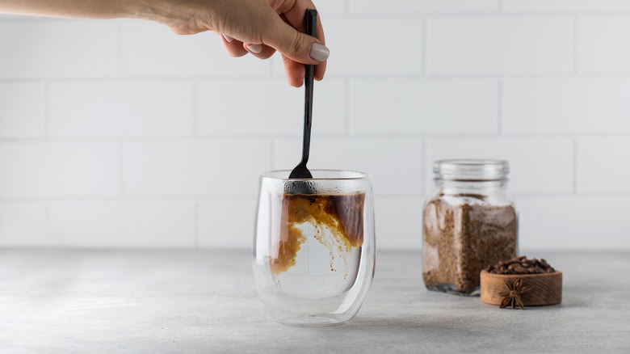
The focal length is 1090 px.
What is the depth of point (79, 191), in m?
1.21
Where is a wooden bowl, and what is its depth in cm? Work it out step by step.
Location: (534, 281)
Edge pixels: (480, 286), (561, 288)
Apparent size = √((561 - 480)² + (288 - 286)²) = 81 px
True size ≈ 6.5 cm
Distance from the camera = focal length · true size / apparent size = 1090 · 6.5 / 81 = 87.5 cm
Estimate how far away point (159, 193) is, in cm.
120.9
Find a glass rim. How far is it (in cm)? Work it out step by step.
Location: (315, 179)
Edge pixels: (260, 175), (369, 175)
Apparent size = 369 - 260 = 109 px
True size ≈ 8.2 cm
Distance from the camera = focal length · true size / apparent size = 1090 · 8.2 / 109 = 82.0 cm
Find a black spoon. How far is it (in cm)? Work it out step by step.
Location: (307, 115)
Edge pixels: (302, 193), (313, 10)
Apparent size = √((313 - 302)² + (193 - 10)²) = 183 px
True size ≈ 13.7 cm
Distance from the camera = focal length · true size / apparent size = 1090 · 13.7 / 183 = 81.6 cm
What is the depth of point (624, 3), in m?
1.17
